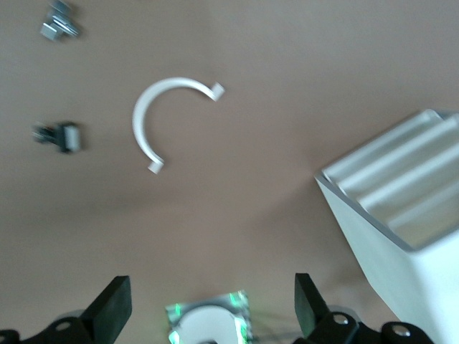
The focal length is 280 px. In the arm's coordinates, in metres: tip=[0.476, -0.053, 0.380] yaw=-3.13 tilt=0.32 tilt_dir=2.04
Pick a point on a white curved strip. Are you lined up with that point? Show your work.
White curved strip: pixel (165, 85)
Where the gripper would land: (195, 134)
Error right in the image ≈ -0.046 m
Error up in the image ≈ 0.089 m
Image right, in the arm's axes = (cos(yaw), sin(yaw)) = (cos(-3.13), sin(-3.13)) = (-1.000, -0.012)
Image up, in the arm's axes = (-sin(yaw), cos(yaw)) = (0.012, -1.000)
Move = error right · image right + error up · image up = -0.046 · (-1.000, -0.012) + 0.089 · (0.012, -1.000) = (0.047, -0.088) m
New position = tip + move = (0.476, -0.053) + (0.047, -0.088) = (0.523, -0.141) m
Distance to move = √(0.047² + (-0.088)²) = 0.100 m
Lined up (within 0.02 m)? 0.100 ≥ 0.02, so no
